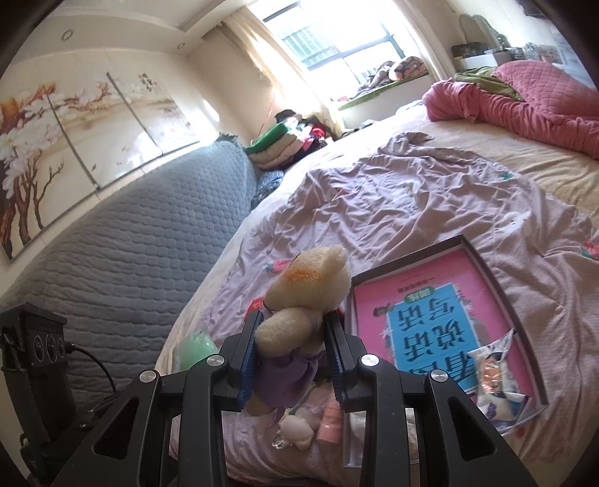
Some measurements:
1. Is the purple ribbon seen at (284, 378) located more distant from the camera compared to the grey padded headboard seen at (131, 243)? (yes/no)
No.
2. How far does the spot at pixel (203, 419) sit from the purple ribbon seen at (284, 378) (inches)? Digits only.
2.0
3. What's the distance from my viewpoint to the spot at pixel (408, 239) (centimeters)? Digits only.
39.9
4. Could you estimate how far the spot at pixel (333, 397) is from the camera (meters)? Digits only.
0.243
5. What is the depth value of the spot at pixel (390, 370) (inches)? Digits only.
2.7
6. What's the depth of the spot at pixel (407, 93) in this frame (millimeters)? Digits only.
2095
